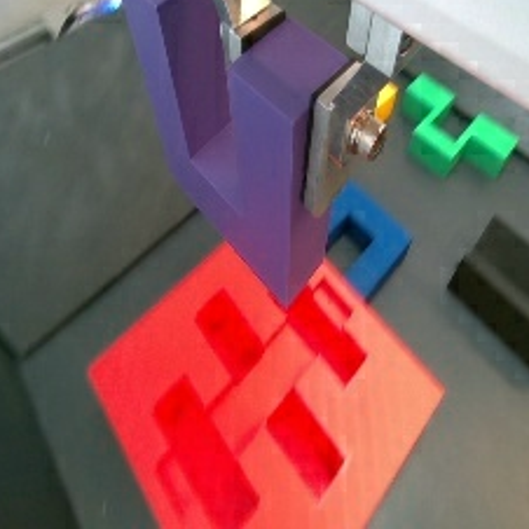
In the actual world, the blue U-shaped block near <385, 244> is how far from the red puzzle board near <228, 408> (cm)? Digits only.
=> 22.7
